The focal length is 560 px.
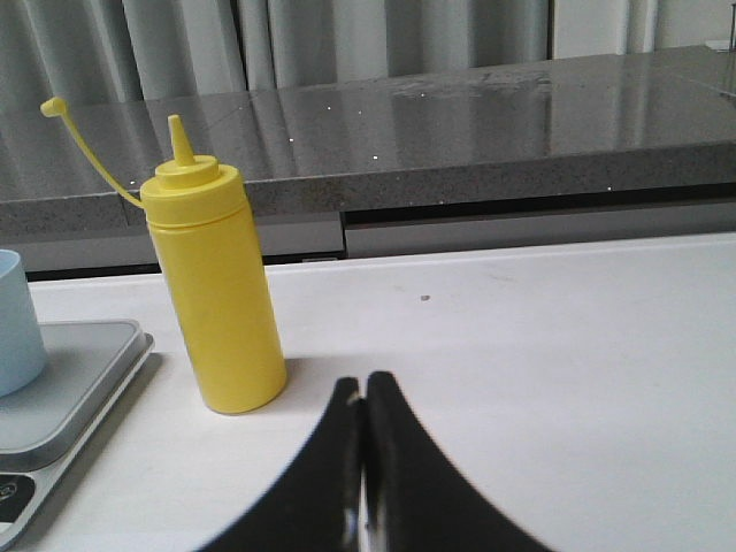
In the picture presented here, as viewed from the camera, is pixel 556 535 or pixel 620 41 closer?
pixel 556 535

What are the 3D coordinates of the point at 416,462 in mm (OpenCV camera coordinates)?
(7, 28, 80)

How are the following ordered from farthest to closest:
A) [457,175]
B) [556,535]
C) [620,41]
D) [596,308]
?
[620,41], [457,175], [596,308], [556,535]

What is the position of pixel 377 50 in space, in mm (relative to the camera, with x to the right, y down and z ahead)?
(26, -413, 1104)

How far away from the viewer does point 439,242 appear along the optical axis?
59.9 cm

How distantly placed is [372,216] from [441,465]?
0.531 m

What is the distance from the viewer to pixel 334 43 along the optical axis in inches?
45.02

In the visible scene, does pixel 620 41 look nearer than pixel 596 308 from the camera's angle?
No

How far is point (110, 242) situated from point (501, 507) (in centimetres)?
50.2

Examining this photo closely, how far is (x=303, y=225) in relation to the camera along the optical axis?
60.3 centimetres

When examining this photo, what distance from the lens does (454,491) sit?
0.239 ft

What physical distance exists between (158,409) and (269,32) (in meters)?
0.882

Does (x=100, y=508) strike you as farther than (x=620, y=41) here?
No

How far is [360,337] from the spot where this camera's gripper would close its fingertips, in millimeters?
356

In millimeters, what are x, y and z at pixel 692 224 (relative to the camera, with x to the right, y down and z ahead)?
(327, -38, 570)

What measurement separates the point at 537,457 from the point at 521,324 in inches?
5.57

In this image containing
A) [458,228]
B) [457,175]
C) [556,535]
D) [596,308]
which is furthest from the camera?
[458,228]

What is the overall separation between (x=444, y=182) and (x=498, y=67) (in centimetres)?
59.0

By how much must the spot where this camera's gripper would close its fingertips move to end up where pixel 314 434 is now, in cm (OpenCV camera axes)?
(-1.1, -0.5, -2.8)

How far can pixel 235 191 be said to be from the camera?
1.140 ft

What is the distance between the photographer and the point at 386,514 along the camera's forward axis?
0.070m

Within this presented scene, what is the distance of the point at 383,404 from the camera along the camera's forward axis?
98 millimetres

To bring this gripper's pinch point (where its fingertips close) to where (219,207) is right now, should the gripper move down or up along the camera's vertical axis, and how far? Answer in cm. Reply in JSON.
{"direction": "up", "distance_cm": 6.5}

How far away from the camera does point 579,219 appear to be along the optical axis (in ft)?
1.892

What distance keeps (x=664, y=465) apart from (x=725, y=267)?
26.1cm

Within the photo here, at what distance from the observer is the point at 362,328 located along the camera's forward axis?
1.586 feet

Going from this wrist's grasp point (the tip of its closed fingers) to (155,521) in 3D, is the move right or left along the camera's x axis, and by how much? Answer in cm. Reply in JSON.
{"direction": "left", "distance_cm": 12.1}
